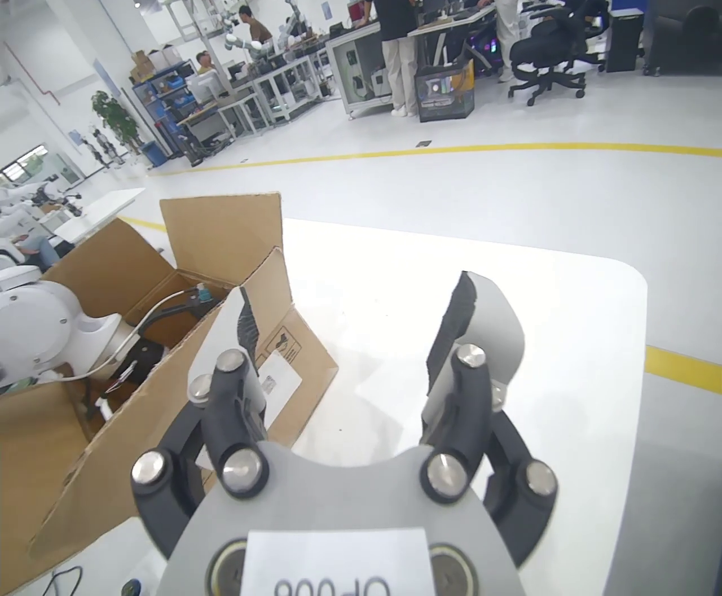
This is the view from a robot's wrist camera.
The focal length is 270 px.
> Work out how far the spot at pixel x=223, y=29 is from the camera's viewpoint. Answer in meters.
3.98
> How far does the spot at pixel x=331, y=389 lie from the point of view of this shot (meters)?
0.40
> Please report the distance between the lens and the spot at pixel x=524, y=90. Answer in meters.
2.59
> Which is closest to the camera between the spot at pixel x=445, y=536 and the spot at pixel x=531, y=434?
spot at pixel x=445, y=536
